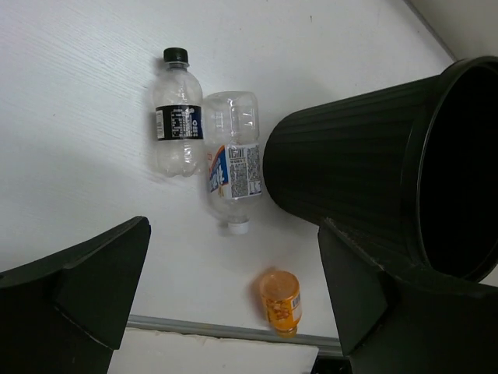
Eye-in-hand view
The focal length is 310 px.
The short orange bottle width (millimeters)? Digits only.
58
How long would the short orange bottle be if I held it up to a ruler (millimeters)? Digits only.
111
